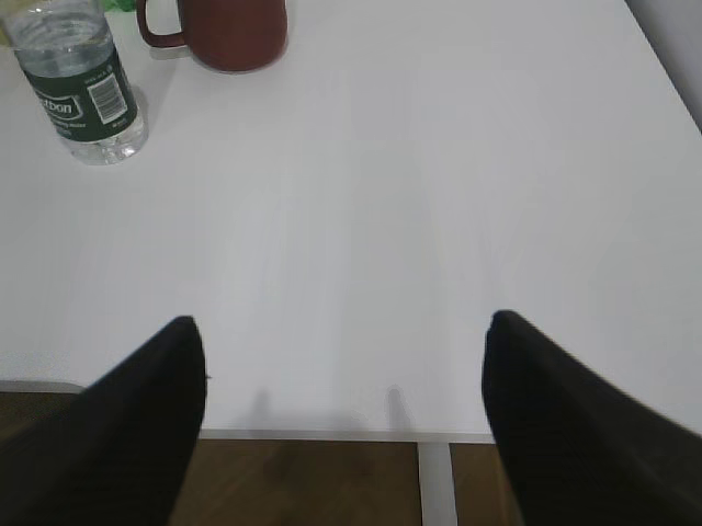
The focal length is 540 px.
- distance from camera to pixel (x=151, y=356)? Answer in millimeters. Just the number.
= 97
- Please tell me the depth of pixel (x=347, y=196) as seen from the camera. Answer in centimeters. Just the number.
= 35.9
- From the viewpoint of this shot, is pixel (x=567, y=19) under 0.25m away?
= No
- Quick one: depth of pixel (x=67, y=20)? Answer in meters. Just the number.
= 0.302
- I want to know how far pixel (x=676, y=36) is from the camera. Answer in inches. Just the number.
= 17.7
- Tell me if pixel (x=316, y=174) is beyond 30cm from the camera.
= Yes
